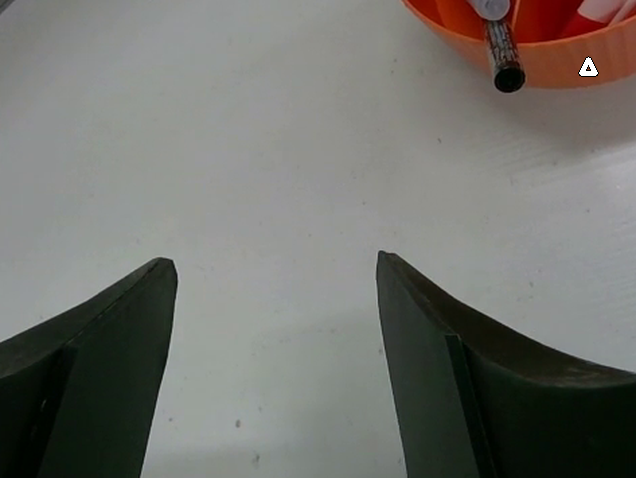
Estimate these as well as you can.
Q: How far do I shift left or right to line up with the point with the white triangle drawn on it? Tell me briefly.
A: Something like 0.125 m right.
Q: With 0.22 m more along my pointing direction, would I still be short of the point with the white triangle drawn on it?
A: no
